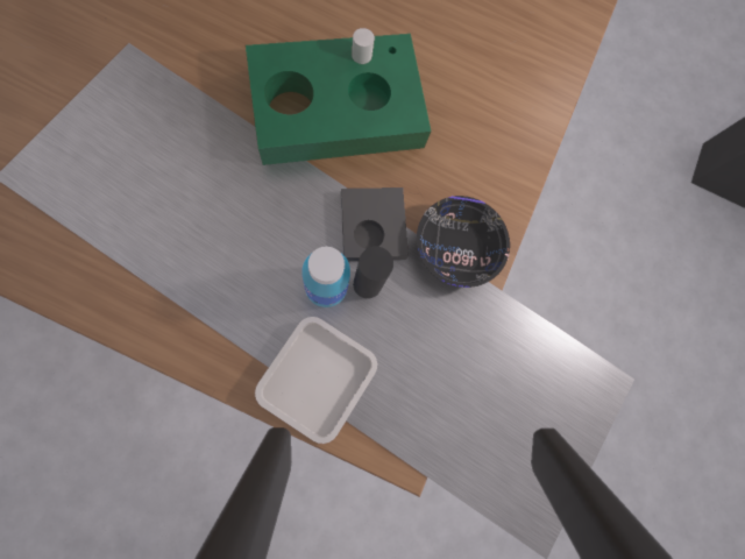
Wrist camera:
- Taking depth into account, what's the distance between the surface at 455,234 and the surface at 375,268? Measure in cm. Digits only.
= 13.8
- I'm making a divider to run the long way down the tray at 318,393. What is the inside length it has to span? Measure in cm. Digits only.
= 8.6
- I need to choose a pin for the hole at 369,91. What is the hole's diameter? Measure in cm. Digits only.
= 4.6
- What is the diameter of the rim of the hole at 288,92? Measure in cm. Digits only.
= 5.1
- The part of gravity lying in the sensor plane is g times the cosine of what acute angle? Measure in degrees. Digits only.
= 76
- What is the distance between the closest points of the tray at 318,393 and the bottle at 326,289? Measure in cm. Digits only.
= 1.4
